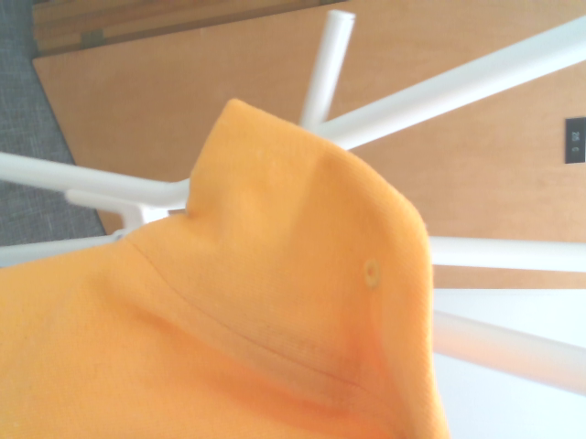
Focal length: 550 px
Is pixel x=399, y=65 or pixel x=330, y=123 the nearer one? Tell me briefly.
The closer one is pixel x=330, y=123.
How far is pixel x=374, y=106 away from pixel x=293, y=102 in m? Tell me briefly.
~1.34 meters
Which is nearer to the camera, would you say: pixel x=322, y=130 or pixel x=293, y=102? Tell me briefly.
Pixel x=322, y=130 is closer.
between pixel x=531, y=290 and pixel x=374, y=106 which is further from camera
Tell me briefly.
Pixel x=531, y=290 is further.
